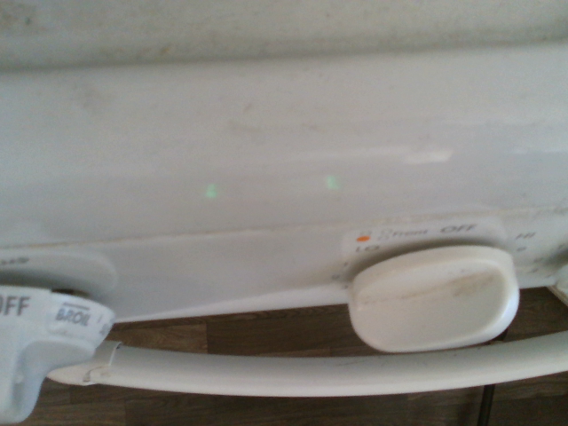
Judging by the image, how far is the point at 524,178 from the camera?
0.123 m

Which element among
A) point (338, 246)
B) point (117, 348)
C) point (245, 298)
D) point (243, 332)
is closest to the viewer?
point (338, 246)

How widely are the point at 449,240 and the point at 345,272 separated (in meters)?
0.034

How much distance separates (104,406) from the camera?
0.977m

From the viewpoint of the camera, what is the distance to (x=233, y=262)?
15.1cm

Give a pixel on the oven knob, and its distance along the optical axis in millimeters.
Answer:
(54, 341), 144 millimeters

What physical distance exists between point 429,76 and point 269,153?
0.036 meters

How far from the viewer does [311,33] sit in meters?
0.117

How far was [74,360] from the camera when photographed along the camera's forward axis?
0.157 m

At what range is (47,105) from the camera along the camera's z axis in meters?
0.104

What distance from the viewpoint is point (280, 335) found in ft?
3.311

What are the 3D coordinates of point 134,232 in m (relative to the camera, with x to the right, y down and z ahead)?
(-0.035, 0.006, 0.126)

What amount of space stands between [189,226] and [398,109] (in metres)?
0.055

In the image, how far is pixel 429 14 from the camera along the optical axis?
11.9cm

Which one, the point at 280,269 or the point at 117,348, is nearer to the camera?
the point at 280,269

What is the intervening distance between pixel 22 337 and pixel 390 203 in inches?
3.84

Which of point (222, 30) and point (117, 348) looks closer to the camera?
point (222, 30)

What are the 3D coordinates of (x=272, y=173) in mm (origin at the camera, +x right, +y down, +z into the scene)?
(-3, -7, 112)
